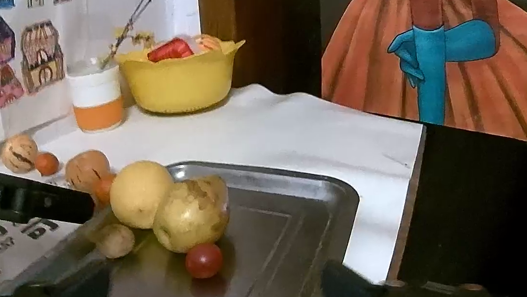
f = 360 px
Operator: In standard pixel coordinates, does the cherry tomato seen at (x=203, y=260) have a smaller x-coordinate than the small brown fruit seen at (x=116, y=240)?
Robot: No
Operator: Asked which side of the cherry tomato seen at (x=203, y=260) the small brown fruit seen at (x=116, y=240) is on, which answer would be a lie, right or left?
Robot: Right
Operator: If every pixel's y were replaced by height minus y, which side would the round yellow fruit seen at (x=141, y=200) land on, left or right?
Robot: Left
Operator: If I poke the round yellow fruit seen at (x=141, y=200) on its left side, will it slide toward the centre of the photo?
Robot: Yes
